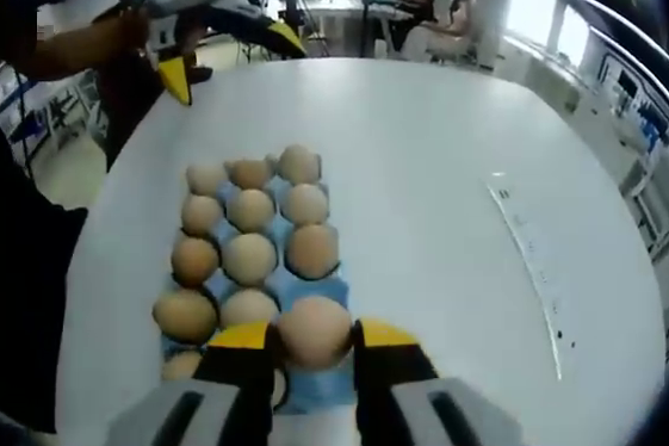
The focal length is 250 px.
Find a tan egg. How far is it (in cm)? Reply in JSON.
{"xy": [248, 253], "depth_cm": 17.0}
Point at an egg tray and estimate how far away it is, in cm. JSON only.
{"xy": [313, 390], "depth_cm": 13.0}
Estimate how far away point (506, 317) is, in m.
0.173
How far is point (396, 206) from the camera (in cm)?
25.9
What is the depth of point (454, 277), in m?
0.206
